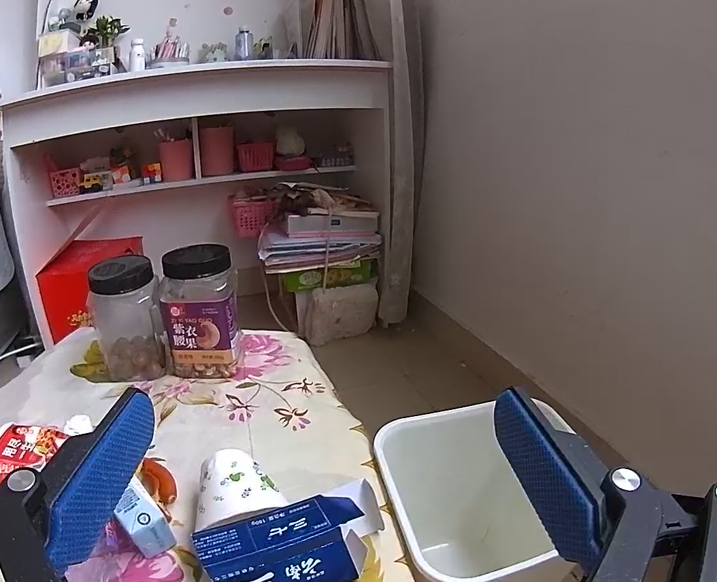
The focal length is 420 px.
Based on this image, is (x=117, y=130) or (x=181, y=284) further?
(x=117, y=130)

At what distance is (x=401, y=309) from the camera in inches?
46.81

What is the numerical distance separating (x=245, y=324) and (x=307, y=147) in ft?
1.935

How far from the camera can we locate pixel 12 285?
3.372ft

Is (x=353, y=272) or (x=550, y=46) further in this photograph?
(x=353, y=272)

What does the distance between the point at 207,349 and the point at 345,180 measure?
3.137ft

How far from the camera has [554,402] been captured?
2.485 feet

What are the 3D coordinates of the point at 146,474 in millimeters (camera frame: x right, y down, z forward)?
(-210, 189, 355)

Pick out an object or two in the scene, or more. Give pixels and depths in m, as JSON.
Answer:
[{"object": "cardboard box", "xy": [285, 567], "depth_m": 0.257}, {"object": "paper cup", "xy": [230, 485], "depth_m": 0.311}, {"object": "floral desk", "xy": [258, 404], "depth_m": 0.492}, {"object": "plastic bin", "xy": [469, 505], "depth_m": 0.538}]

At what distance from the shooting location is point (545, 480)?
0.082 meters

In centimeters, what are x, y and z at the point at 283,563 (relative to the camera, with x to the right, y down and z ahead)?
(-5.1, 20.2, 25.7)

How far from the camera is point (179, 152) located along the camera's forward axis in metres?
1.110

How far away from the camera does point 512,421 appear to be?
0.329 ft

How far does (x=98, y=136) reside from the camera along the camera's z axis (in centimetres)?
108.9

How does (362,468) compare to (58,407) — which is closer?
(362,468)

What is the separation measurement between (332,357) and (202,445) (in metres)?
0.686

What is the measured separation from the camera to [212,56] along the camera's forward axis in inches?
43.68

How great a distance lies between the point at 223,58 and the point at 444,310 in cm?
102.2
